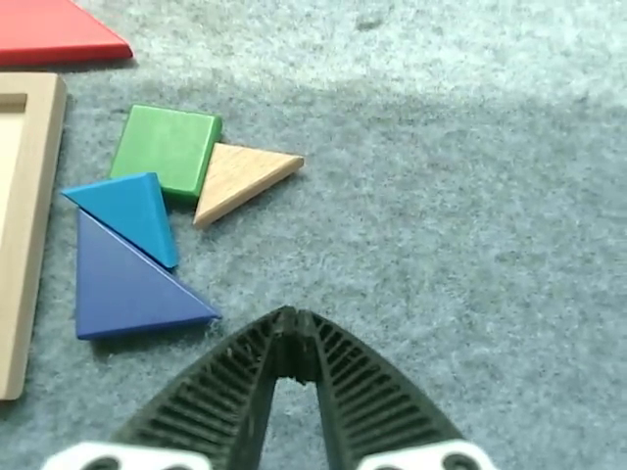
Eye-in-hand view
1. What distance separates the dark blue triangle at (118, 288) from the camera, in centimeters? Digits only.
14.9
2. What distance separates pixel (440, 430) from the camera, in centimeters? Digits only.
8.2
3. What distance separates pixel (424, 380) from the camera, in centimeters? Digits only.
15.6
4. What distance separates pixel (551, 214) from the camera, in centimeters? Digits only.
17.9
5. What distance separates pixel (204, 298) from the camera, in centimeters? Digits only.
15.9
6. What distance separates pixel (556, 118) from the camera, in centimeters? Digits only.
19.3
